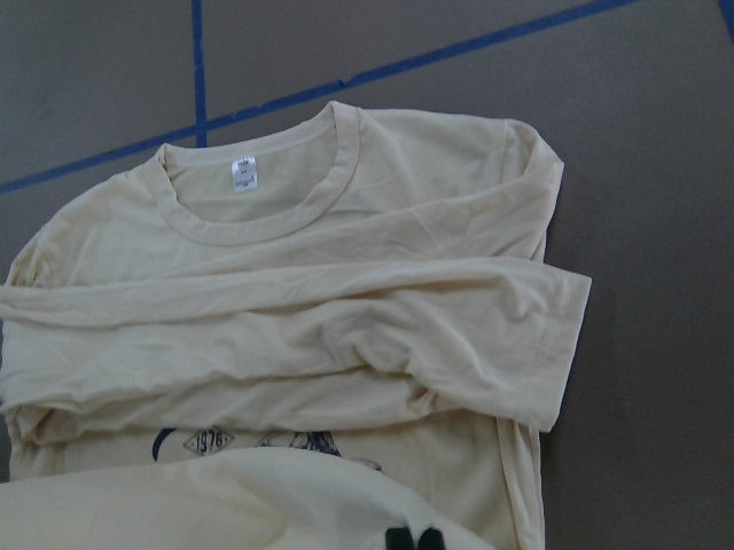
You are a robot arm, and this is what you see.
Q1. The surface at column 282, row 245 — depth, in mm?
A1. 396 mm.

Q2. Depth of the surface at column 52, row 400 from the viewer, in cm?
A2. 40.2 cm.

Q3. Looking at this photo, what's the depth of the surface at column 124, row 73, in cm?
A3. 49.8 cm.

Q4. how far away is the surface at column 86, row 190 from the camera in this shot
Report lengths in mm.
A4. 474 mm.

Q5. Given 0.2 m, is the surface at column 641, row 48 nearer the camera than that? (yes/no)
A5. No.

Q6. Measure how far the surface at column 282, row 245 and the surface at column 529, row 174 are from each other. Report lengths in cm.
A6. 18.1 cm.

